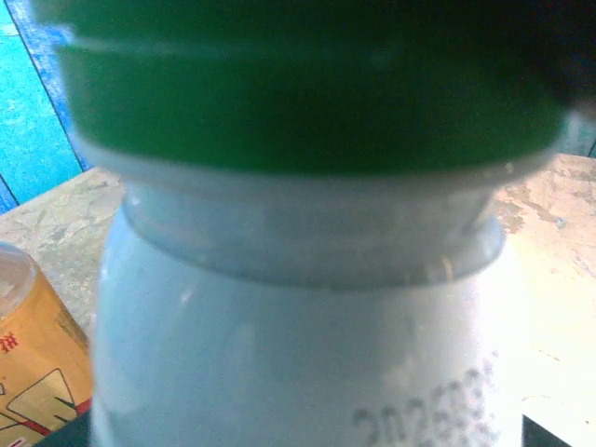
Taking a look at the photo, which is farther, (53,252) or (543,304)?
(53,252)

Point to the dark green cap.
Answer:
[307, 102]

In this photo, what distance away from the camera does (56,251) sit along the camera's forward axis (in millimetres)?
371

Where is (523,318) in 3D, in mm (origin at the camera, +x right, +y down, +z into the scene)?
(179, 76, 287)

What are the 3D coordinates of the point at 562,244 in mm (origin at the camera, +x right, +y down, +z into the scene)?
(260, 20, 356)

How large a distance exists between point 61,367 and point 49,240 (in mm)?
289

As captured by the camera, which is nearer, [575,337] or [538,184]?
[575,337]

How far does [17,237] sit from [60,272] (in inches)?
3.79

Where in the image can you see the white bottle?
(279, 354)

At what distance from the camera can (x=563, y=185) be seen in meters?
0.442

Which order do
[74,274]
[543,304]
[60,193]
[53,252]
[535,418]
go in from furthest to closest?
[60,193] > [53,252] > [74,274] > [543,304] > [535,418]

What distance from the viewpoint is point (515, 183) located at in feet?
1.472

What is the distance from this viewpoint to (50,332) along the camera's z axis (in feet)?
0.490

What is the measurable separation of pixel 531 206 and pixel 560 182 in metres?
0.078

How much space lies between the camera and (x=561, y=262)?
0.337 m

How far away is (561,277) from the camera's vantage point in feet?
1.057

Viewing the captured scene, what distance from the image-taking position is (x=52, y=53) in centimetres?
45.4

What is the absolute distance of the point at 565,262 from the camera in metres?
0.337
